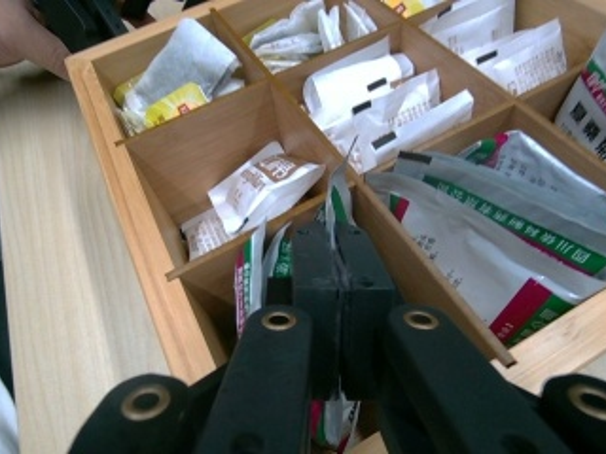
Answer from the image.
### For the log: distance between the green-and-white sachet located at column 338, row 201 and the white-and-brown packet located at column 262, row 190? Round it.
Approximately 4 centimetres

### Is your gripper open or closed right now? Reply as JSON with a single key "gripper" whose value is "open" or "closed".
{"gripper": "closed"}

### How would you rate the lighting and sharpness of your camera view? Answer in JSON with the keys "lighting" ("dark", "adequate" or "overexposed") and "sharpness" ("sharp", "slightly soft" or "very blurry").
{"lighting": "adequate", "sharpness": "slightly soft"}

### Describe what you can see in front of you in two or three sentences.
I see a wooden box divided into compartments, resting on a pale wood-grain surface and holding various small packets and sachets in white, green, yellow and brown. My black gripper reaches into one of the near compartments, among green-and-white sachets. Part of a person's hand is visible at the upper left edge.

